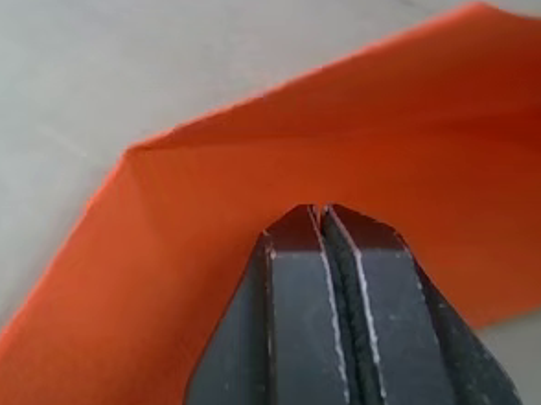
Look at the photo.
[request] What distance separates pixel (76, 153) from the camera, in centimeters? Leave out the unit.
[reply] 10.3
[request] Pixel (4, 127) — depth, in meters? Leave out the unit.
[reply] 0.104
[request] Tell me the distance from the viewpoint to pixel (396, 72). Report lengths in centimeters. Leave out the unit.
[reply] 10.5
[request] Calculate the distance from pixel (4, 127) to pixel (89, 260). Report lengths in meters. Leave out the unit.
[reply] 0.025
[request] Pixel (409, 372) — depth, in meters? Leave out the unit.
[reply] 0.063
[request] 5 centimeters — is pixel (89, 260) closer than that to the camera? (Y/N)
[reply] N.
